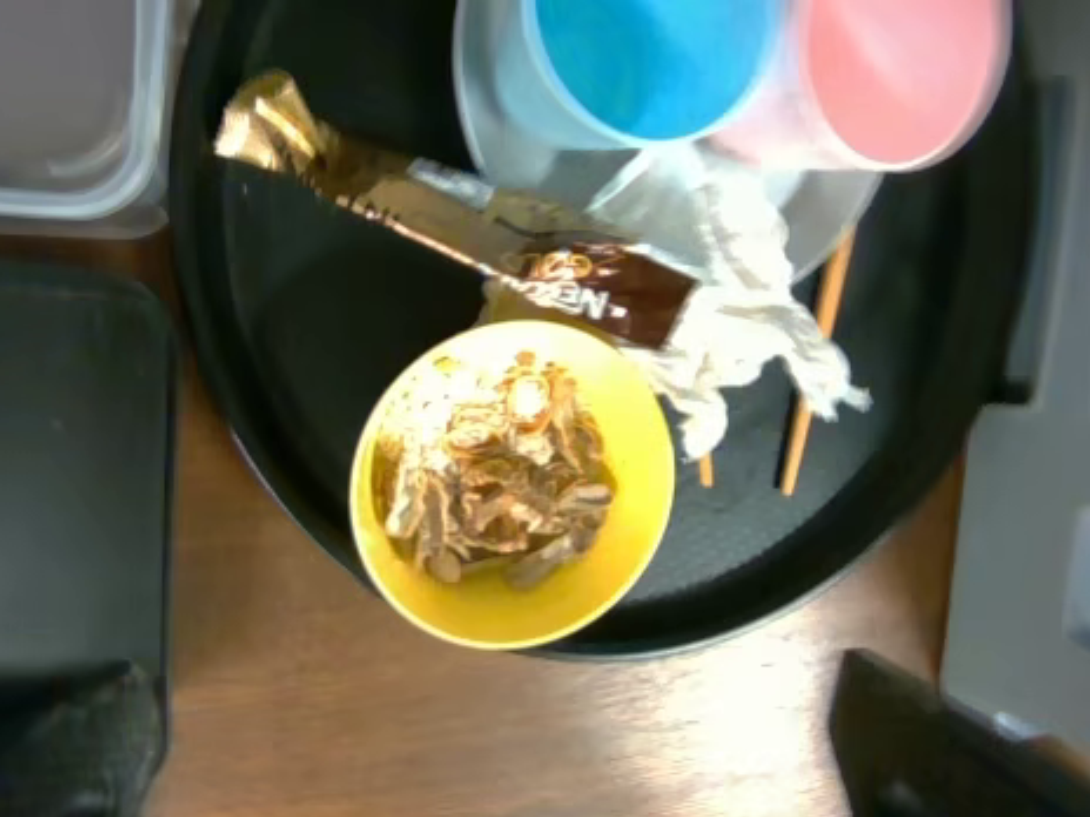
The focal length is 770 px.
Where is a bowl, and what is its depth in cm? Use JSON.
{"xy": [485, 613], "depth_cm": 29.2}
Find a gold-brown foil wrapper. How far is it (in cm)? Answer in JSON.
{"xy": [569, 266], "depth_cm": 25.1}
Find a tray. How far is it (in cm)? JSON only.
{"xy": [323, 301], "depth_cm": 28.9}
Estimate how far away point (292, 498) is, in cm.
28.6
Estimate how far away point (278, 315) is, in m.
0.29
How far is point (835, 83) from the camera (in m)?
0.25
